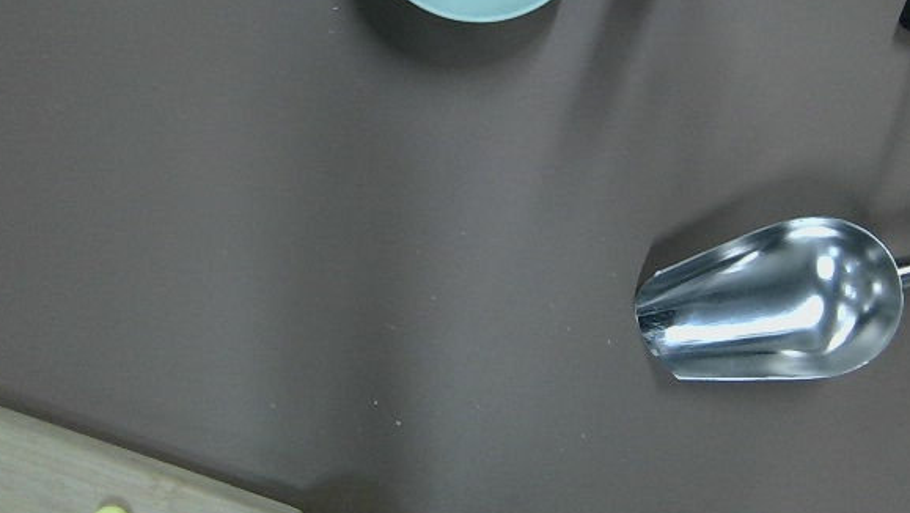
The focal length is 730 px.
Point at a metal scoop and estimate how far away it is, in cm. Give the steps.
Position in the image: (799, 298)
Opposite edges: (807, 217), (811, 378)
Size in pixels = √((811 - 807)² + (378 - 217)²) = 161 px
Physical size ≈ 9.7 cm
Distance from the camera = focal length × physical size / size in pixels = 730 × 9.7 / 161 = 44.0 cm
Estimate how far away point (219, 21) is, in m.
0.44
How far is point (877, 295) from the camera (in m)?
0.42
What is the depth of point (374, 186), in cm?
45.3
